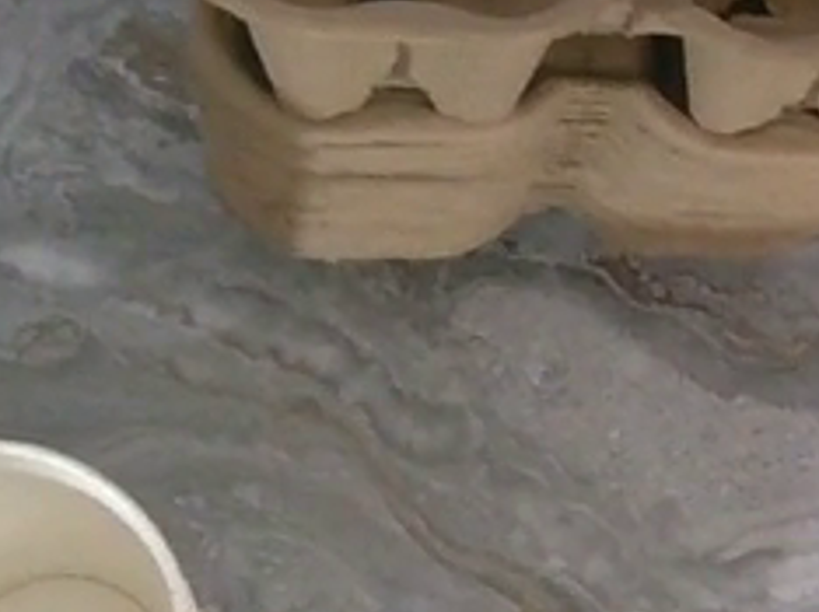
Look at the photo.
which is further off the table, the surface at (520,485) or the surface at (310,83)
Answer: It's the surface at (310,83).
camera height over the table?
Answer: It's 0.455 meters up.
